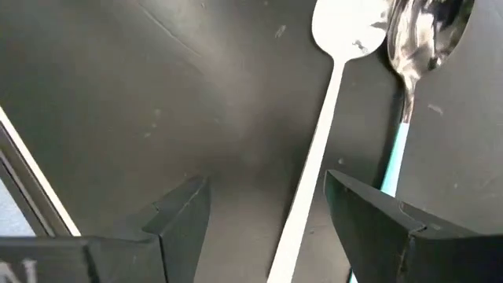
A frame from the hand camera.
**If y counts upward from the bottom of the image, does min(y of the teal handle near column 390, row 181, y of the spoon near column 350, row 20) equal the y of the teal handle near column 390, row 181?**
yes

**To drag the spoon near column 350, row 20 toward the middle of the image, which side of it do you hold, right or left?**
left

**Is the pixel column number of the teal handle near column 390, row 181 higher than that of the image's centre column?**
yes

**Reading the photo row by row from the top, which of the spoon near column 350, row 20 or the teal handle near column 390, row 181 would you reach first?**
the spoon

